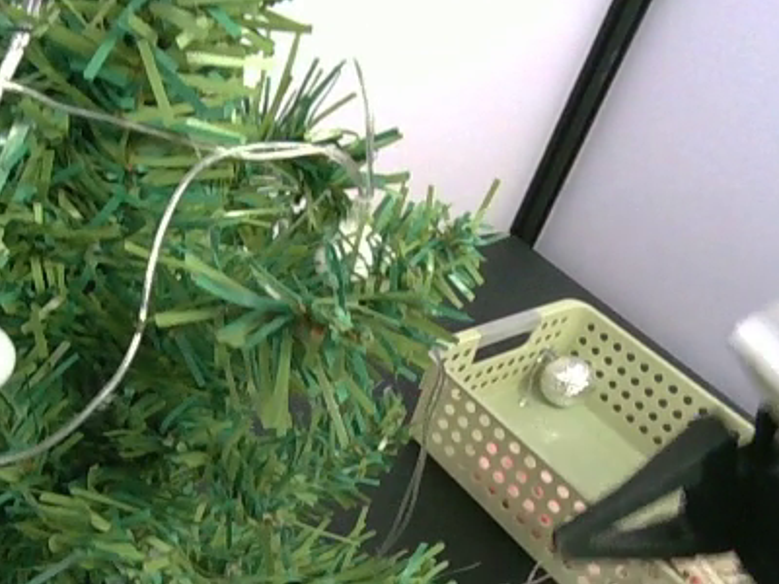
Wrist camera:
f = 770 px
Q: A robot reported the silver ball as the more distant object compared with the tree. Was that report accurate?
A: yes
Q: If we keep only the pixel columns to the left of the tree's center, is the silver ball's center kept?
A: no
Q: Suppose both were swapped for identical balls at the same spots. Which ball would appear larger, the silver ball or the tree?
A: the tree
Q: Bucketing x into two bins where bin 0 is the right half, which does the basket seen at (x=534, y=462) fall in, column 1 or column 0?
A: column 0
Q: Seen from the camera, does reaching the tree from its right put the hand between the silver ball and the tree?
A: yes
